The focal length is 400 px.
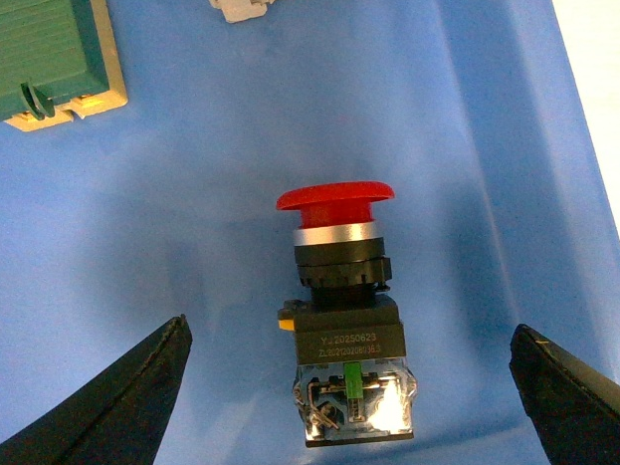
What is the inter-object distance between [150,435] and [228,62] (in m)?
0.13

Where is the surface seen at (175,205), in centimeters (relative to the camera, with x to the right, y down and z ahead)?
(-5.1, -1.0, 15.0)

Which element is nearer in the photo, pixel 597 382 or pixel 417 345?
pixel 597 382

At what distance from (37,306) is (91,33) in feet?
0.33

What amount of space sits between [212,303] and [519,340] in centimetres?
10.1

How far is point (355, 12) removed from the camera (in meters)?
0.15

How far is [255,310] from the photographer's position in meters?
0.14

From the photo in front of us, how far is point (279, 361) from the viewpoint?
143 millimetres

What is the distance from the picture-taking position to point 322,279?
0.12 meters

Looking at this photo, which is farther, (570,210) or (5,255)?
(5,255)

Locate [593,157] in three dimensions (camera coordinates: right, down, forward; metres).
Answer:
(0.083, -0.022, 0.115)

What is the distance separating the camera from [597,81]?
15.1 cm

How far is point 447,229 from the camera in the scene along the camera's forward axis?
0.14 metres

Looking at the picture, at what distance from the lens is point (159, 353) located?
0.08 m

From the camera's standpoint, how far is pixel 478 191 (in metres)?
0.14

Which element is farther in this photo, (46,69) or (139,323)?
(139,323)

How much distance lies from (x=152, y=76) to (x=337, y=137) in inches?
2.99
